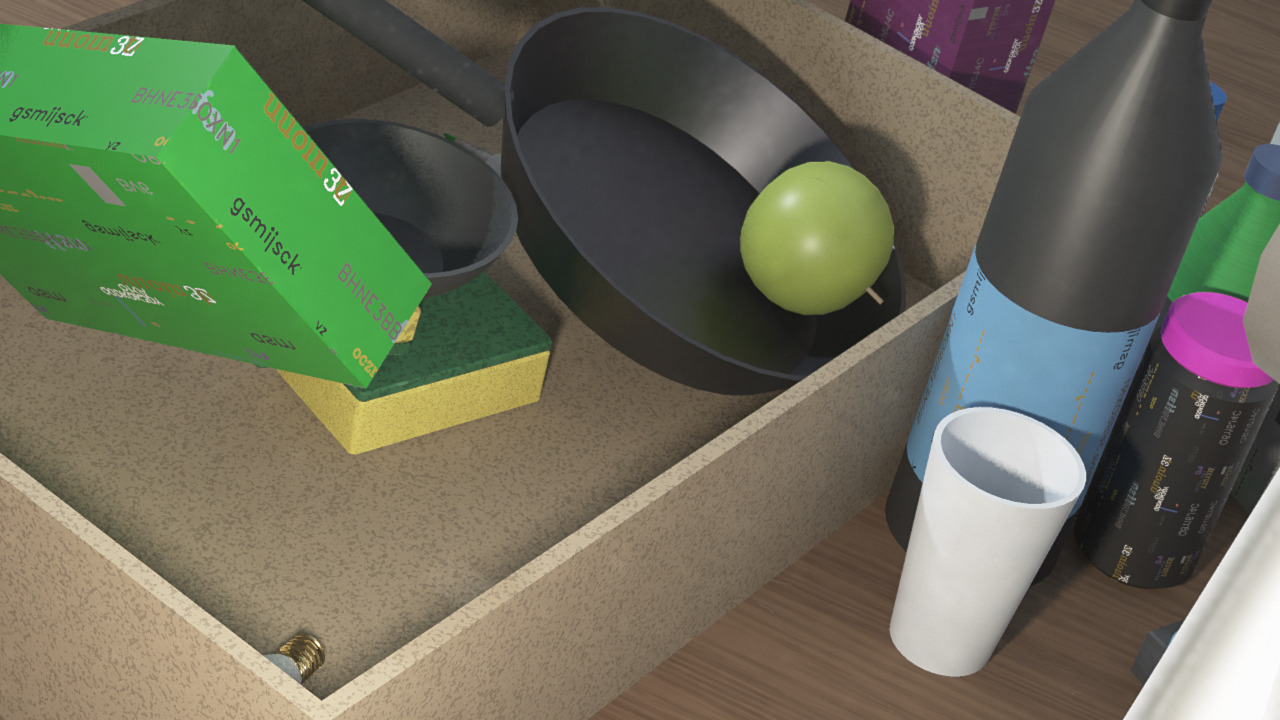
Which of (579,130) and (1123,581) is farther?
(579,130)

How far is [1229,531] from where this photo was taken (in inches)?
47.48

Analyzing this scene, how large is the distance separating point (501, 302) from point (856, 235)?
0.178 meters

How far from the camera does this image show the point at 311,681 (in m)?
0.985

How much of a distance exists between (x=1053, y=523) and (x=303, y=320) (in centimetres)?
33.4

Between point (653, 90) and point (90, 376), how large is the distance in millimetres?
339

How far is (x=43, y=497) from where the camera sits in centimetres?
86.8

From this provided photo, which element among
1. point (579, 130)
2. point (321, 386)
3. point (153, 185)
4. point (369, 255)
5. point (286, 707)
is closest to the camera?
point (286, 707)

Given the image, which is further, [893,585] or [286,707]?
[893,585]

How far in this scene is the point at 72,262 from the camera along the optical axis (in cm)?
99.3

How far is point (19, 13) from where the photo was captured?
1.365 meters

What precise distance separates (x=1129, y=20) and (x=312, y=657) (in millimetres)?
430

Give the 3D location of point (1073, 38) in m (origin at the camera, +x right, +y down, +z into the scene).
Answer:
(0.296, -0.220, 1.621)

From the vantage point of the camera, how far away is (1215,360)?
1071 mm

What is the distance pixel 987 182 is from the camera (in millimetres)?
1277

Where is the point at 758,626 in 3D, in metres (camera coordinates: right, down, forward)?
(0.054, 0.121, 1.074)

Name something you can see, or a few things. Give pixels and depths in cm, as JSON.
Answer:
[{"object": "sponge", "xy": [439, 372], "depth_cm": 110.8}, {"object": "pan", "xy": [644, 185], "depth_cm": 122.2}]

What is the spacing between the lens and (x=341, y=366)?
941 mm
